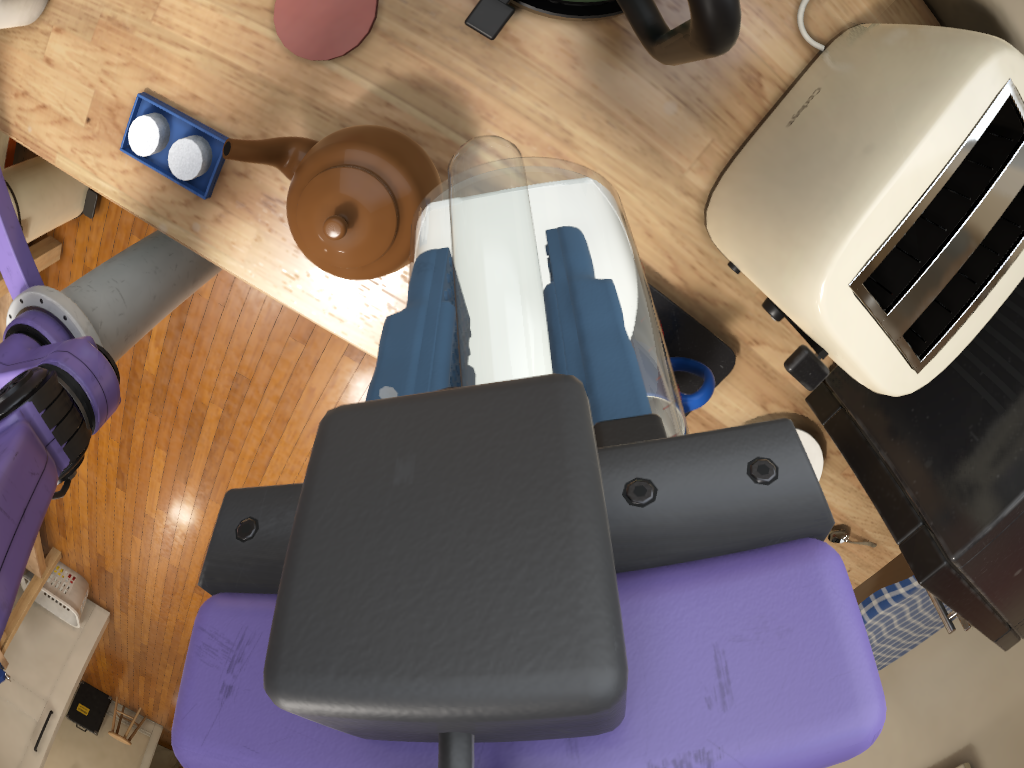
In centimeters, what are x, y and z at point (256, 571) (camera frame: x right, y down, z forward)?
(-3.8, 2.8, 7.0)

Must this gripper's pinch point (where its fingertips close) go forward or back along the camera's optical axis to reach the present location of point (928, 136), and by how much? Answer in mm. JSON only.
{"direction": "forward", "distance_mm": 50}

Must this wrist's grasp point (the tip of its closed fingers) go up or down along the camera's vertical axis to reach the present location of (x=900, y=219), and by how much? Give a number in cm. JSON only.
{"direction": "up", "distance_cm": 6.1}

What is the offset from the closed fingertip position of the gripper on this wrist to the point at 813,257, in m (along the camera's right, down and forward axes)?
(0.175, -0.041, 0.108)

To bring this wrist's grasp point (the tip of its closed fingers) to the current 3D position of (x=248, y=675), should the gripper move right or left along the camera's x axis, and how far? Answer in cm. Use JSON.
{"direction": "left", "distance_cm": 3.3}

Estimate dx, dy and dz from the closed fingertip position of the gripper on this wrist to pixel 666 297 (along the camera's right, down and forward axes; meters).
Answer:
(0.139, -0.045, 0.296)

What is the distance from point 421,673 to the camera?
0.036 m

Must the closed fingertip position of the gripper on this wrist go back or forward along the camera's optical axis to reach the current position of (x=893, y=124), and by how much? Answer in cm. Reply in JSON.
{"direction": "forward", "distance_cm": 7.1}

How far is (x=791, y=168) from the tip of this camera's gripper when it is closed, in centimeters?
26.8

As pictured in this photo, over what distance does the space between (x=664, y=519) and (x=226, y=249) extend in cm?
50.3

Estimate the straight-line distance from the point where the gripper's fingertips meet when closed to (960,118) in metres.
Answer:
0.285

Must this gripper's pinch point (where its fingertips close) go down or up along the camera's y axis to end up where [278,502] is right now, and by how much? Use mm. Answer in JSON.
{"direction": "down", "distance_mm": 51}

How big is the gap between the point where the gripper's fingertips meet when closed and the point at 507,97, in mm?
296

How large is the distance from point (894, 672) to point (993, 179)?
1.479 metres

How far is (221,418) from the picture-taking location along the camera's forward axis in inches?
67.33

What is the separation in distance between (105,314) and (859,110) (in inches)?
28.53

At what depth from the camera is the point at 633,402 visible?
9.3cm

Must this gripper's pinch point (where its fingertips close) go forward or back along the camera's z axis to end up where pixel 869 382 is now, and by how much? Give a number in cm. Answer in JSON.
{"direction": "forward", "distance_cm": 14.3}

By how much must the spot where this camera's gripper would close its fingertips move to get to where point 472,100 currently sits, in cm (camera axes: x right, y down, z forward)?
(-3.0, -19.4, 22.3)

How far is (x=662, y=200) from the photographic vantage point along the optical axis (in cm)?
42.0
